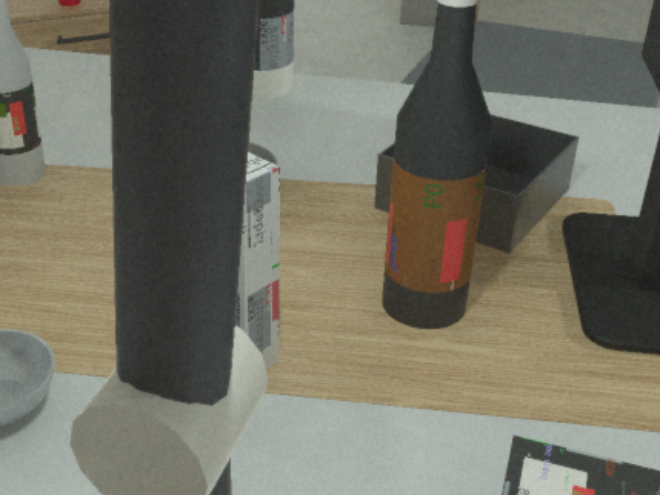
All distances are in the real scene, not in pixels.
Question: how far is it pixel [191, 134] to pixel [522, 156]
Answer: ~764 mm

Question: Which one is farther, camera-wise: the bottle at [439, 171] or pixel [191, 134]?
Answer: The bottle at [439, 171]

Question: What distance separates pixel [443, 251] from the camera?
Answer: ~781 mm

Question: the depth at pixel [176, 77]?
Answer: ~330 mm

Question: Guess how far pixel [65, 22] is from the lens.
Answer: ~2000 mm

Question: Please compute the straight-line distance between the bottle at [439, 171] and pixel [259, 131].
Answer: ~459 mm

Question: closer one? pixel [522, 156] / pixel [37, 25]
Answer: Pixel [522, 156]

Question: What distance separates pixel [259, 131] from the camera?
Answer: ~1156 mm

